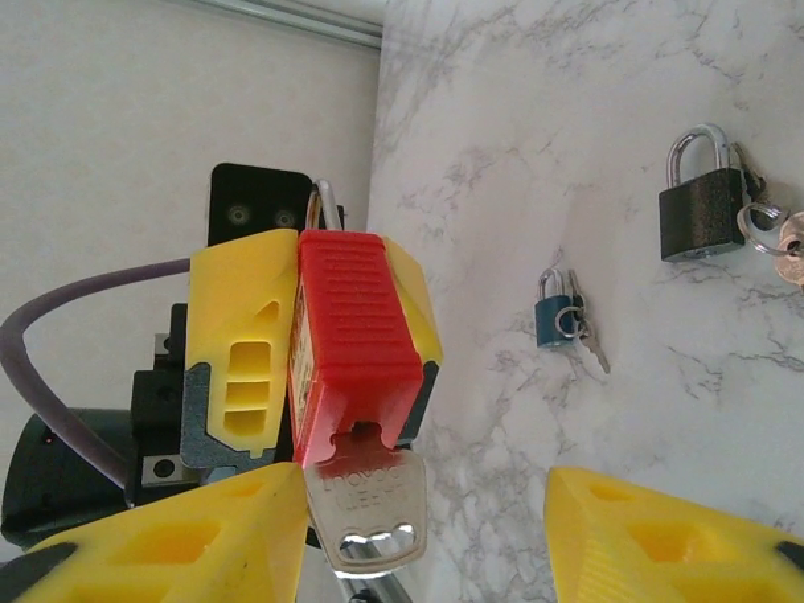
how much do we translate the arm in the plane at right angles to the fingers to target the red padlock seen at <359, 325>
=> 1.3cm to the left and 2.2cm up
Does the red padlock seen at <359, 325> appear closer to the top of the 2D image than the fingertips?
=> yes
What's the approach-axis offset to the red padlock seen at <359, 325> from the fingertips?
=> 2.1cm
